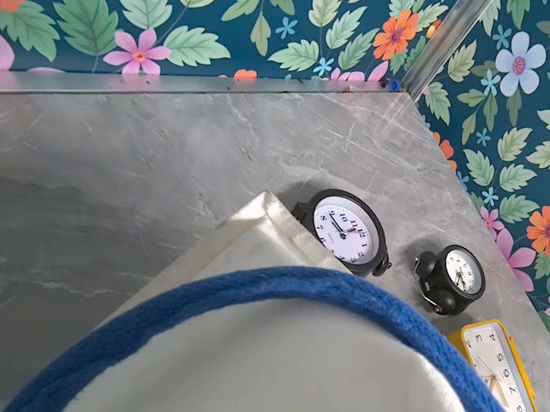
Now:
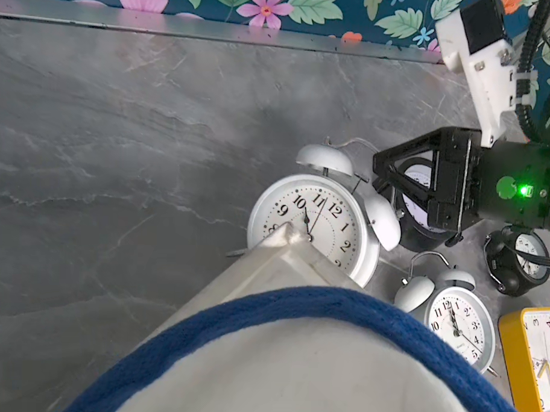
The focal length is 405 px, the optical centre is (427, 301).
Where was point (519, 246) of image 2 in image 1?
[450, 263]
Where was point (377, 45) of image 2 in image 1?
[275, 80]
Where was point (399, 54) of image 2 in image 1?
[301, 87]
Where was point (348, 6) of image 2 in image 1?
[233, 44]
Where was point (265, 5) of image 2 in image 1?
[136, 50]
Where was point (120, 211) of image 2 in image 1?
out of view
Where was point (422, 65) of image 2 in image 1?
[327, 95]
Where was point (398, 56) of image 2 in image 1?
[299, 89]
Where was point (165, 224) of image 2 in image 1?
[29, 307]
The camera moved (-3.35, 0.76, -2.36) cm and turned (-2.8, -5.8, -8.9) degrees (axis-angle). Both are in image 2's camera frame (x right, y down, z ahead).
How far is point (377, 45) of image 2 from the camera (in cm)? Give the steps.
In image 1: (275, 80)
Lens distortion: small, but non-square pixels can throw off triangulation
Estimated depth ≈ 57.4 cm
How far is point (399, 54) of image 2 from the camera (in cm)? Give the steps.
In image 1: (301, 87)
Lens distortion: small, but non-square pixels can throw off triangulation
Estimated depth ≈ 59.6 cm
